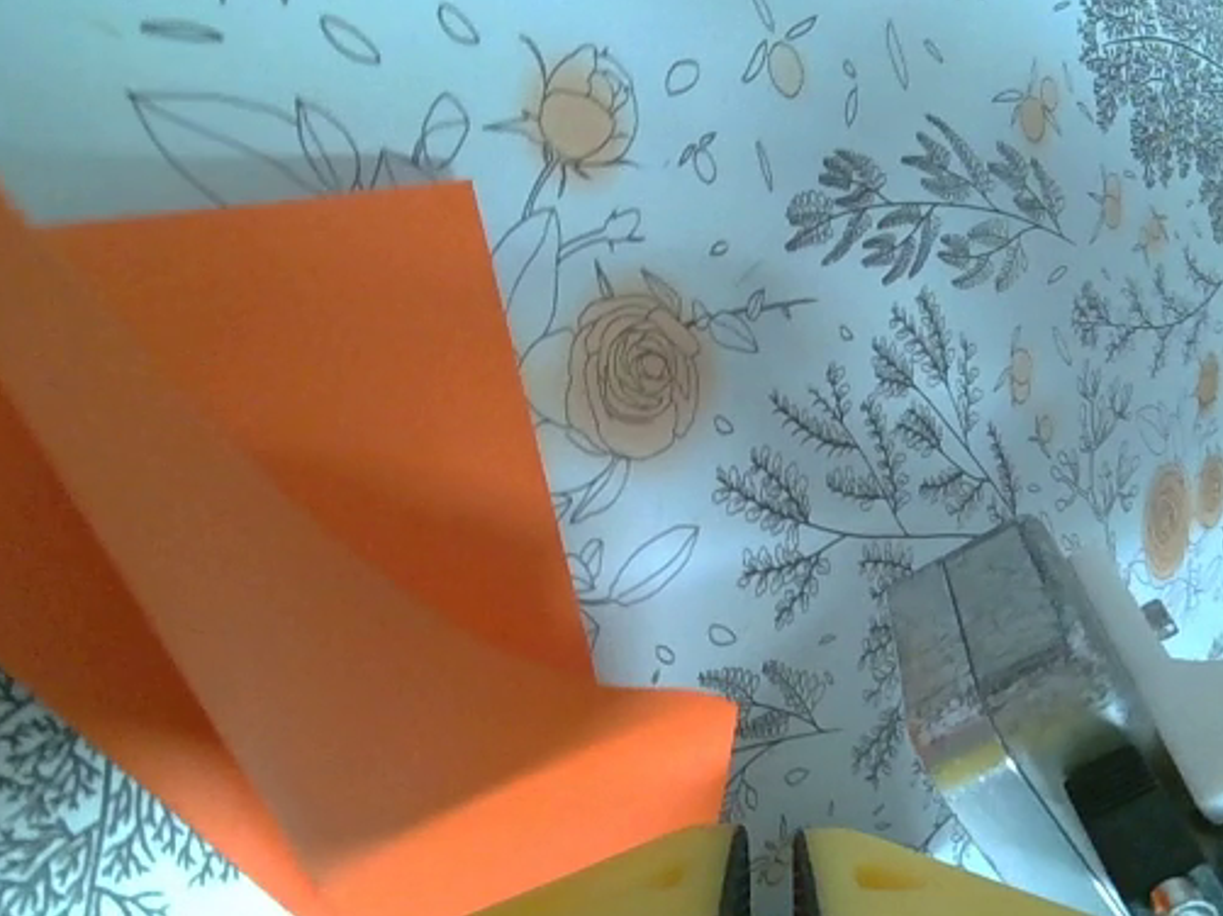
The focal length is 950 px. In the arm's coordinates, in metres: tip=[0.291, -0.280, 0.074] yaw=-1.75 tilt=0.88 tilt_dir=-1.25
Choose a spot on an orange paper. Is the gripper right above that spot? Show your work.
Orange paper: at (266, 544)
Where the gripper would land: (533, 775)
Offset right in the image ≈ -0.028 m
Offset up in the image ≈ 0.032 m
Image right, in the arm's axes = (cos(yaw), sin(yaw)) = (cos(-1.75), sin(-1.75)) = (-0.178, -0.984)
Image up, in the arm's axes = (-sin(yaw), cos(yaw)) = (0.984, -0.178)
Move = offset right × image right + offset up × image up = -0.028 × (-0.178, -0.984) + 0.032 × (0.984, -0.178) = (0.036, 0.022) m
New position = tip + move = (0.291, -0.280) + (0.036, 0.022) = (0.327, -0.258) m
Distance to move = √(0.036² + 0.022²) = 0.042 m
Lined up (within 0.02 m)? 0.042 ≥ 0.02, so no
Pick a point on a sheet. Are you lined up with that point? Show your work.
Sheet: at (900, 242)
Where the gripper would land: (533, 775)
Offset right in the image ≈ 0.099 m
Offset up in the image ≈ 0.085 m
Image right, in the arm's axes = (cos(yaw), sin(yaw)) = (cos(-1.75), sin(-1.75)) = (-0.178, -0.984)
Image up, in the arm's axes = (-sin(yaw), cos(yaw)) = (0.984, -0.178)
Move = offset right × image right + offset up × image up = 0.099 × (-0.178, -0.984) + 0.085 × (0.984, -0.178) = (0.066, -0.113) m
New position = tip + move = (0.291, -0.280) + (0.066, -0.113) = (0.357, -0.393) m
Distance to move = √(0.066² + (-0.113)²) = 0.131 m
Lined up (within 0.02 m)? 0.131 ≥ 0.02, so no
